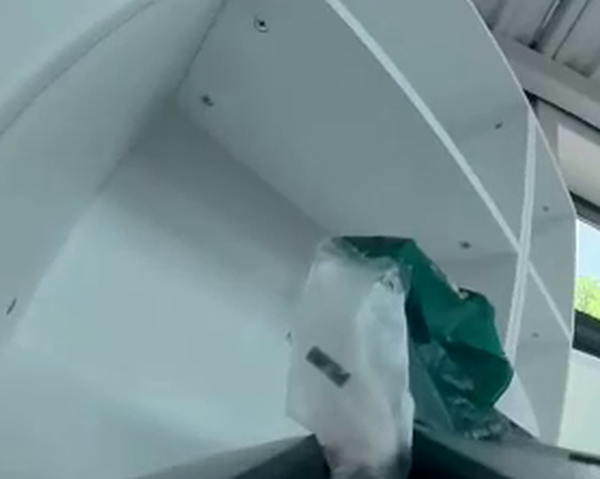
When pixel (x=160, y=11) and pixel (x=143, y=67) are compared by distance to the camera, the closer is pixel (x=160, y=11).
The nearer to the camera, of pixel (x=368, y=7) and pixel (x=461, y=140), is pixel (x=368, y=7).
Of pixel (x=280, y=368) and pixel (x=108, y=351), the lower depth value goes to pixel (x=108, y=351).
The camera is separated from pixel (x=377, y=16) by 0.448 m.
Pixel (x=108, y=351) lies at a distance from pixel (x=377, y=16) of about 0.569 m.
